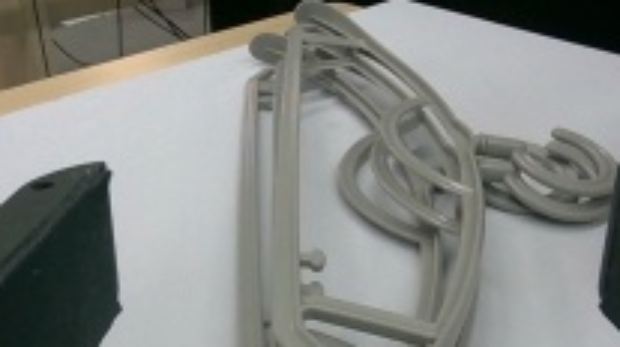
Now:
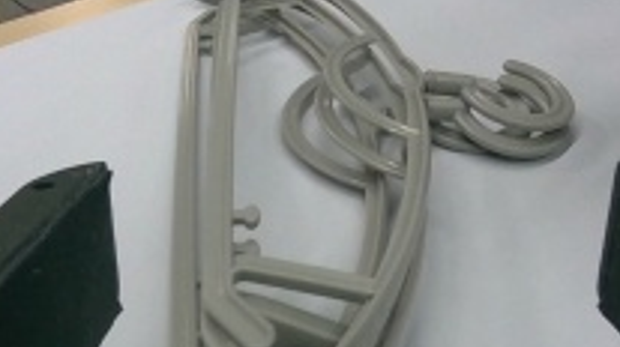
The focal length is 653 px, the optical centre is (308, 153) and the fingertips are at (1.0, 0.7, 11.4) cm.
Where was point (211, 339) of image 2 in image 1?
out of view
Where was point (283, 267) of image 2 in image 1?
[348, 308]
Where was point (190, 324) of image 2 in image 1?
out of view
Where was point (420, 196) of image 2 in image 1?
[477, 249]
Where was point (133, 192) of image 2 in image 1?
[195, 241]
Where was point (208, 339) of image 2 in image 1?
out of view
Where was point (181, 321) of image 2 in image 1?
out of view
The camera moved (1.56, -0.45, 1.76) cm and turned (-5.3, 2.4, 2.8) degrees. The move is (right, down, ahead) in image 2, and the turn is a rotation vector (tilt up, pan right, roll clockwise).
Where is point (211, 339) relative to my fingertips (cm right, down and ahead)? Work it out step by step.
In image 1: out of view, so can't triangulate
Depth ≈ 21.3 cm
Right of the camera = (x - centre x) × depth / focal length = (211 - 308) × 21.3 / 653 = -3.2 cm
Down from the camera = (y - centre y) × depth / focal length = (339 - 153) × 21.3 / 653 = 6.1 cm
From the fingertips = (right, down, depth) - fingertips = (-3.2, 6.1, 21.3) - (1.0, 0.7, 11.4) = (-4.2, 5.4, 9.9) cm
Would closing now pinch that exact spot? no
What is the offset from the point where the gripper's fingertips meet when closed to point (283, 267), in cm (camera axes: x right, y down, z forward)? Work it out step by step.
In image 1: (348, 308)
Lens distortion: small
With the camera's turn undone = (348, 308) rotated by (5.3, -2.4, -2.8) degrees = (326, 244)
Parallax in x = 326 - 283 = 43 px
Pixels from centre = 326 - 308 = 18 px
Depth = (focal length × move right - pixels from centre × move ahead) / parallax = (653 × 1.56 - 18 × 1.76) / 43 = (1018.68 - 31.68) / 43 = 987 / 43 = 23.0 cm
Right of the camera = (x - centre x) × depth / focal length = (283 - 308) × 23.0 / 653 = -0.9 cm
Down from the camera = (y - centre y) × depth / focal length = (267 - 153) × 23.0 / 653 = 4.0 cm
From the fingertips = (right, down, depth) - fingertips = (-0.9, 4.0, 23.0) - (1.0, 0.7, 11.4) = (-1.9, 3.3, 11.6) cm
Would closing now pinch that exact spot? no
